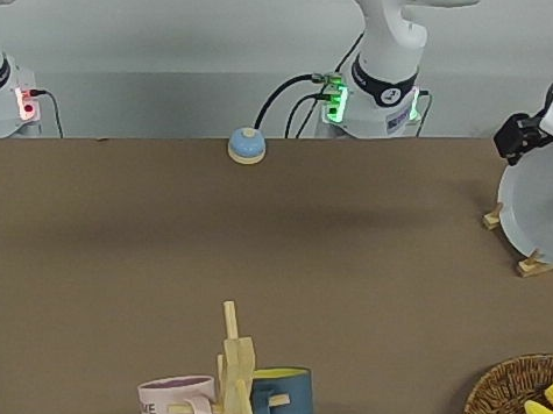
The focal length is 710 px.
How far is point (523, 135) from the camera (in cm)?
80.6
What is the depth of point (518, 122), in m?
0.810
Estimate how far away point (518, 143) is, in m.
0.826
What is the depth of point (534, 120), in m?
0.810
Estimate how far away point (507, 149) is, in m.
0.841
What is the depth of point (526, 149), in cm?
85.0
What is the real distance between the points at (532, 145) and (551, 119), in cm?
13.7
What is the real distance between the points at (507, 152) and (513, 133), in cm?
3.3
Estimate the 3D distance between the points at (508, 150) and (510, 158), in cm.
5.0
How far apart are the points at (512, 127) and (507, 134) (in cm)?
1.5
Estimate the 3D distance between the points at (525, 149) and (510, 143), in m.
0.033
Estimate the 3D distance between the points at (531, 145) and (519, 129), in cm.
4.6
